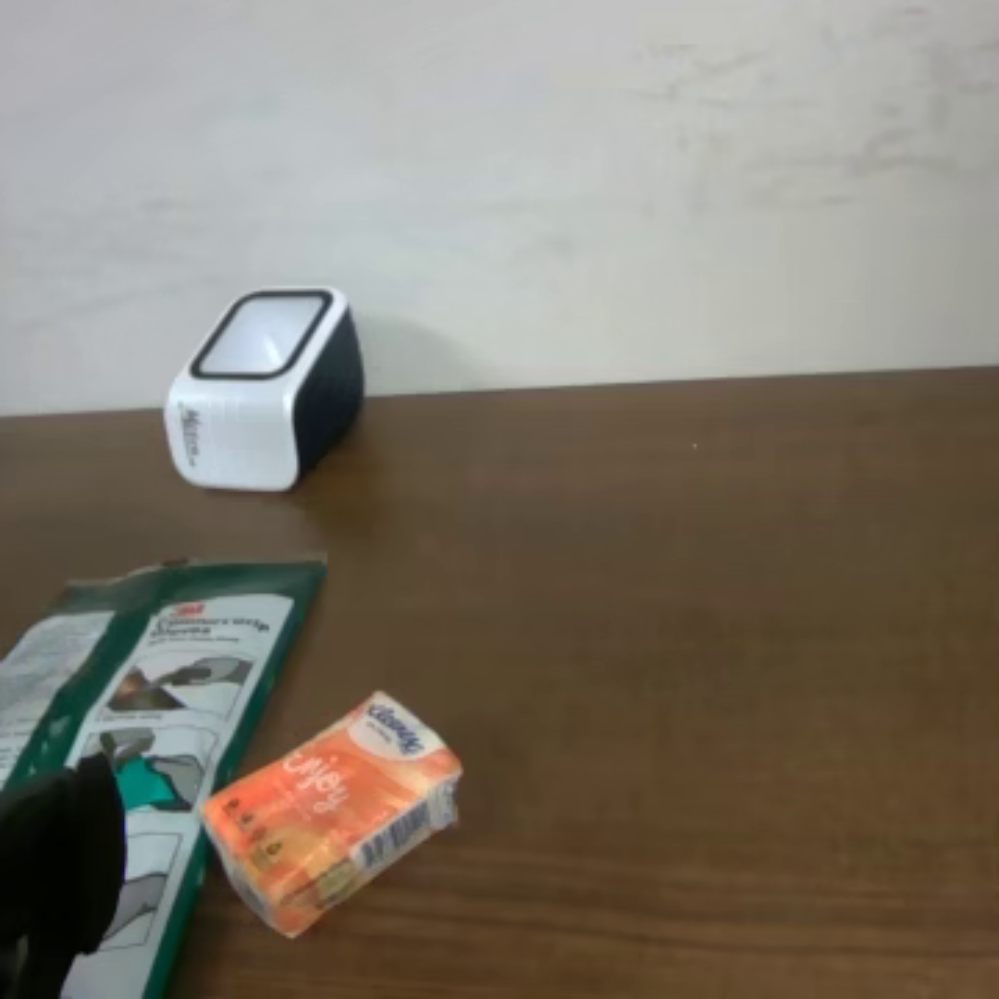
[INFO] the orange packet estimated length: 3.0 in
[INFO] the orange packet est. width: 1.9 in
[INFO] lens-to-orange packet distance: 11.1 in
